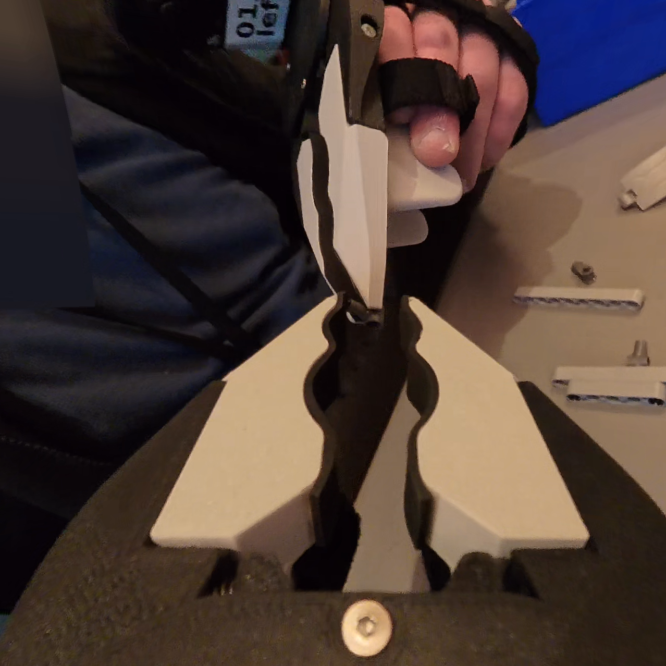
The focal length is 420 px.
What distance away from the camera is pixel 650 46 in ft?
1.00

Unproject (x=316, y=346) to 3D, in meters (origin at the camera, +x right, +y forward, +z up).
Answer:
(-0.003, 0.106, -0.004)

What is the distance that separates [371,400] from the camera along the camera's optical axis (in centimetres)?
25.6

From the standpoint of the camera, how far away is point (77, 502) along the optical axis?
245 mm

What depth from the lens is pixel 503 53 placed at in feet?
0.64

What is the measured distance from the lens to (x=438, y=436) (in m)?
0.08

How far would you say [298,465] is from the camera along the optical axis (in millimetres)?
75

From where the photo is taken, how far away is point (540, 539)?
60 millimetres

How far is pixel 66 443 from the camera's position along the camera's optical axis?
9.93 inches

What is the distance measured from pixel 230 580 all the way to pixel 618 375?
0.18 m

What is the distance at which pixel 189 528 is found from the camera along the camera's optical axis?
0.217ft

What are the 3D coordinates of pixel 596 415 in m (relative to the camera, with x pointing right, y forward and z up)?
(0.119, 0.176, -0.038)

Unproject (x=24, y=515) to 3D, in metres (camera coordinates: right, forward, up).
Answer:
(-0.161, 0.239, -0.098)
